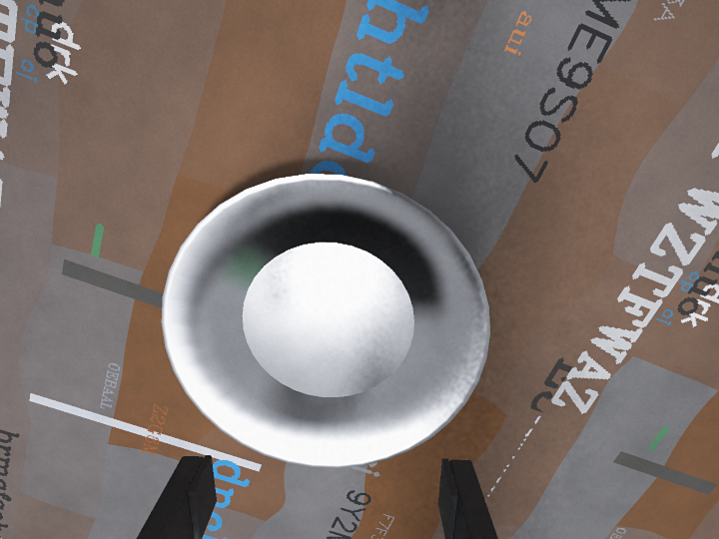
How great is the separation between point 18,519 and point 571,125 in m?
0.433

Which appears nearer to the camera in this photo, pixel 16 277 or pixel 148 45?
pixel 148 45

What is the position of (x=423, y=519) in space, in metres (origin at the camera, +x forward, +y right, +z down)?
(0.284, 0.044, 0.172)

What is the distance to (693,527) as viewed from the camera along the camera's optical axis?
0.281 metres

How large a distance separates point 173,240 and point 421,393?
0.161 meters

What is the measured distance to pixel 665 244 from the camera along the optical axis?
216 millimetres

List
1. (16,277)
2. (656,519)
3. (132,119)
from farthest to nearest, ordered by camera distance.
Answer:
1. (656,519)
2. (16,277)
3. (132,119)

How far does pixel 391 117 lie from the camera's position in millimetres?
198

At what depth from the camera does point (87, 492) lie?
0.283 meters

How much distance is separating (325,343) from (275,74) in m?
0.142

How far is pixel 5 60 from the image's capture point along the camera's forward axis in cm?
19.4

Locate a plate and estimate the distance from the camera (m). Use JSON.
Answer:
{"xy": [326, 320], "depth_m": 0.231}

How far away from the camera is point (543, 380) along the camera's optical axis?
0.245 meters

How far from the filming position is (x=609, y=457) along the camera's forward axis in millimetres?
263

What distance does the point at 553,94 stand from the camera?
7.62 inches

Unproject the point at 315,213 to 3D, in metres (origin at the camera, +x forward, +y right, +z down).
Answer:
(0.202, -0.022, -0.028)

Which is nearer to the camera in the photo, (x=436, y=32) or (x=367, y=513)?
(x=436, y=32)

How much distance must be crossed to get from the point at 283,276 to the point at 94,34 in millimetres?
142
